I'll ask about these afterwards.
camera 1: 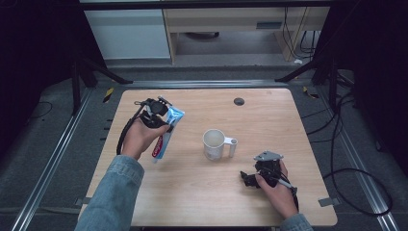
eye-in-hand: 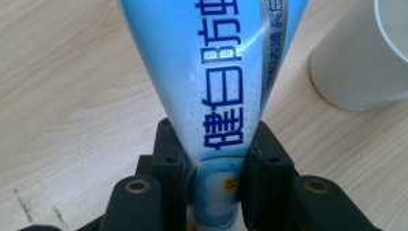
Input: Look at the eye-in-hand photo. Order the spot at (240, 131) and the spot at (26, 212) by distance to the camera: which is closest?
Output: the spot at (240, 131)
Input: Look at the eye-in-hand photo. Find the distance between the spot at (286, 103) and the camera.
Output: 25.5 centimetres
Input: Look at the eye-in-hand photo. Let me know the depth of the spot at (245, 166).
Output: 8.8 centimetres
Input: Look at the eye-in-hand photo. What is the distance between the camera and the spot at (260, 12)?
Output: 7.2 centimetres
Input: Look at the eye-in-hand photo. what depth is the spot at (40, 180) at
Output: 22.7 centimetres
